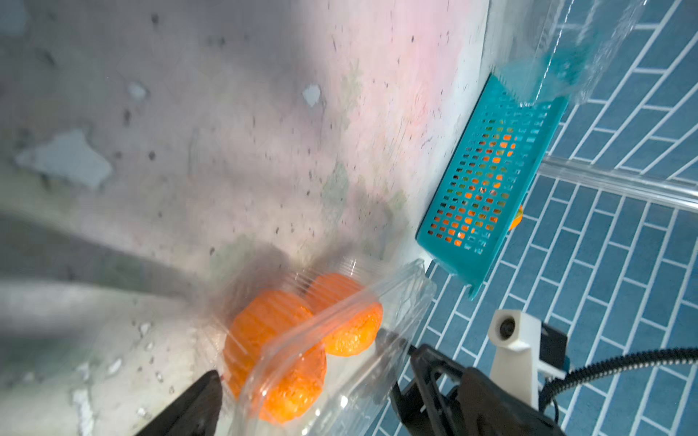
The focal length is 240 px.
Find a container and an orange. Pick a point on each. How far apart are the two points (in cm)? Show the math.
Container: at (507, 135), depth ≈ 32.9 cm
Orange: at (352, 338), depth ≈ 16.5 cm
Difference in the image plane ≈ 28.8 cm
Depth difference = 32.9 - 16.5 = 16.4 cm
Straight-line distance = √(difference in the image plane² + depth difference²) = √(28.8² + 16.4²) = 33.1 cm
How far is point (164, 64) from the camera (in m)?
0.073
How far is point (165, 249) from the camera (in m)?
0.092
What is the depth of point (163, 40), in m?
0.071
